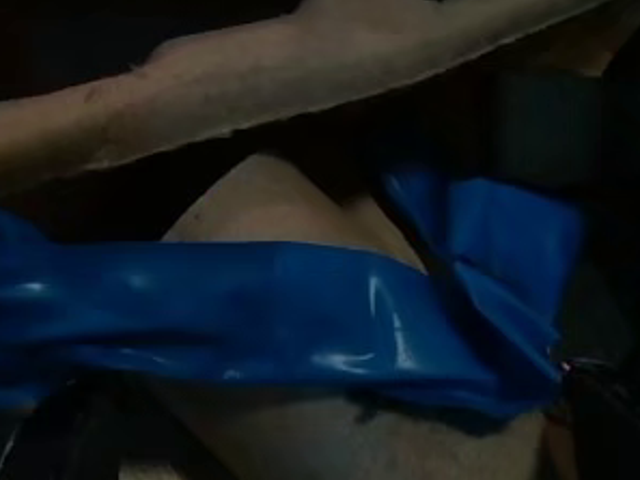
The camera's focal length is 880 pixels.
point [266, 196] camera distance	11.0cm.
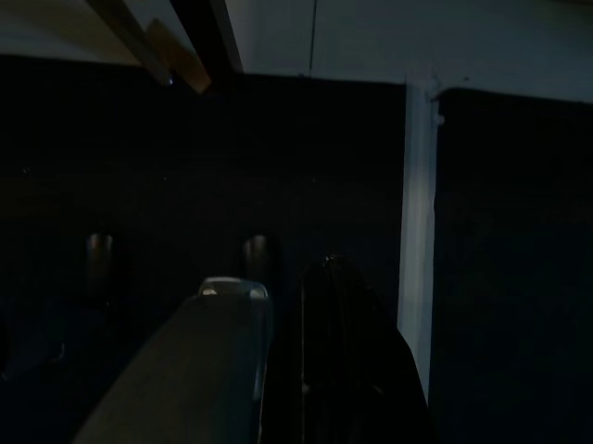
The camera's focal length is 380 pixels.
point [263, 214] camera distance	61.5cm.
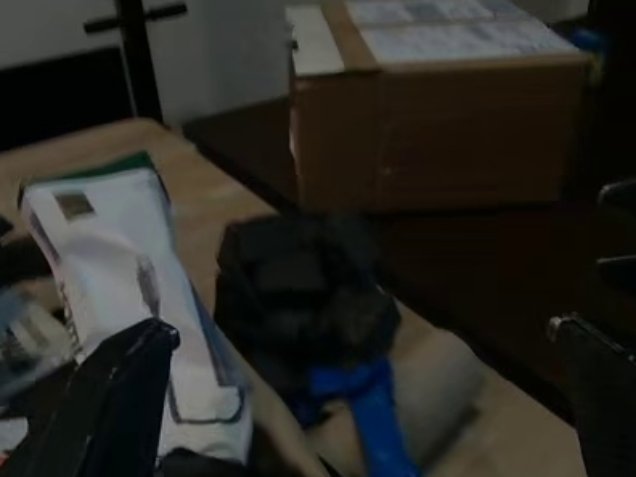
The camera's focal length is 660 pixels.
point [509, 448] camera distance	29.3cm.
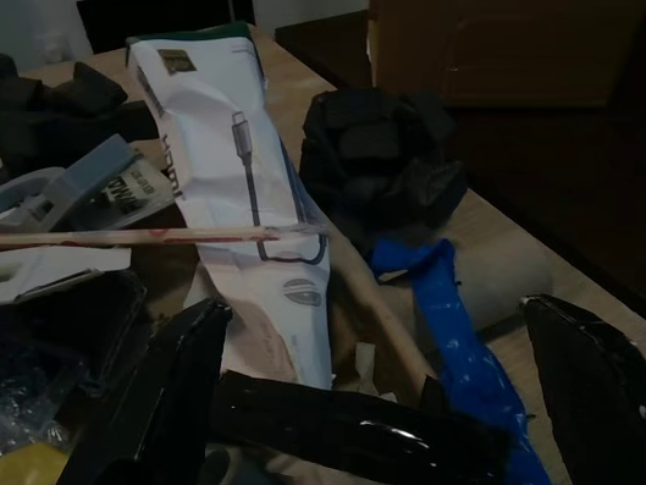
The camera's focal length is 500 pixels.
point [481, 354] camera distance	16.9cm.
